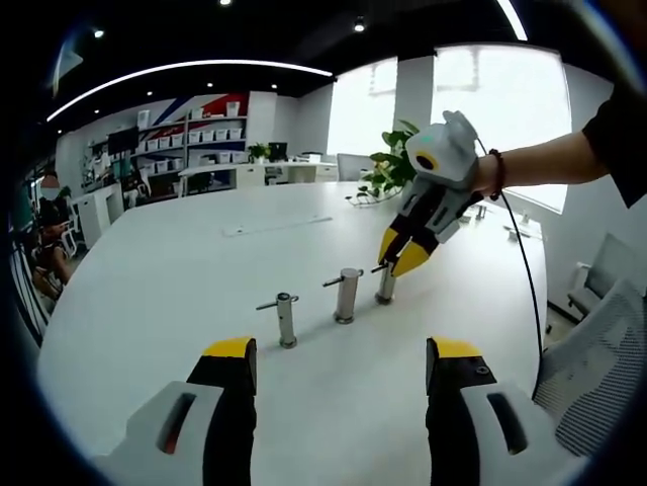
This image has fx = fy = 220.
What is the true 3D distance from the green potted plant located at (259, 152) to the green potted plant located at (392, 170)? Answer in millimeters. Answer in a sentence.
It's about 2951mm.
